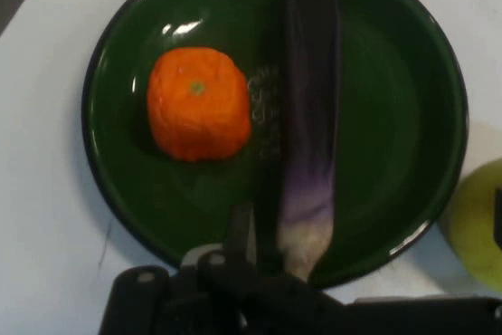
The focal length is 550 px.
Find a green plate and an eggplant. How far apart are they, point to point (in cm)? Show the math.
Green plate: pixel (406, 127), depth ≈ 33.5 cm
Eggplant: pixel (307, 108), depth ≈ 30.7 cm
Gap across the image ≈ 6.3 cm
Depth gap = 33.5 − 30.7 = 2.8 cm
Distance = √(gap across the image² + depth gap²) = √(6.3² + 2.8²) = 6.9 cm
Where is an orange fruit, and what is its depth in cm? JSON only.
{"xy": [200, 104], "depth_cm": 29.1}
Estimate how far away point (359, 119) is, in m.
0.340
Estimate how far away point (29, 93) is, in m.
0.344
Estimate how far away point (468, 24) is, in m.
0.381
